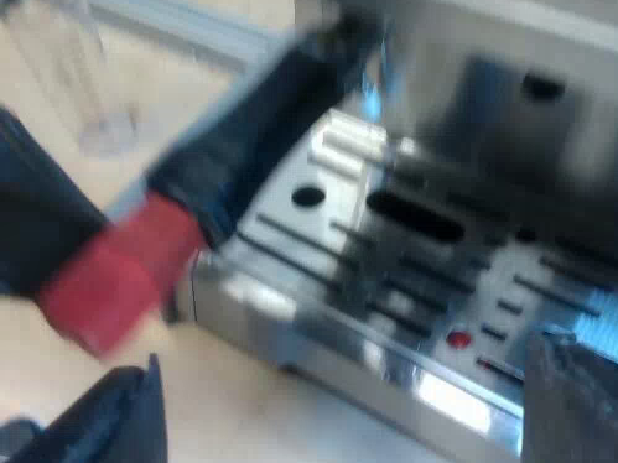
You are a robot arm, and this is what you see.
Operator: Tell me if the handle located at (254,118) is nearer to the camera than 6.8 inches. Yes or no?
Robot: No
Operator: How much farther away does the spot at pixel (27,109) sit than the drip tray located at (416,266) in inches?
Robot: Approx. 8.4 inches
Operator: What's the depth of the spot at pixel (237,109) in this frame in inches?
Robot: Approx. 11.0 inches
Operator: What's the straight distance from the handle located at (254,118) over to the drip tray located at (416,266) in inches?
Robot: Approx. 5.2 inches
